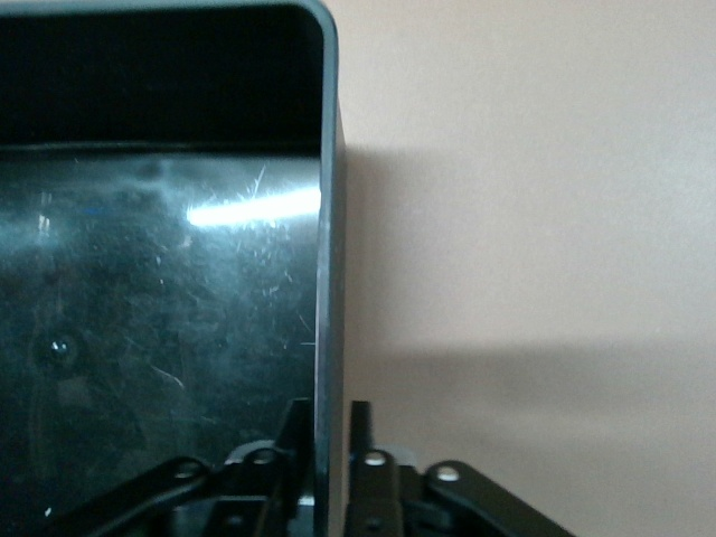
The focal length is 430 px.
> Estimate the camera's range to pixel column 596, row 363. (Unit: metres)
Approx. 0.206 m
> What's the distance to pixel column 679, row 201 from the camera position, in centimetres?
Approx. 20.5 cm
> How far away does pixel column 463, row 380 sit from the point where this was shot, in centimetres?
Approx. 21.2 cm
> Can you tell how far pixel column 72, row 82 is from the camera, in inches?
Approx. 6.6 in
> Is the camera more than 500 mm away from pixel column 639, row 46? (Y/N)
N
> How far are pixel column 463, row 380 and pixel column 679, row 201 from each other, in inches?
Approx. 5.3 in
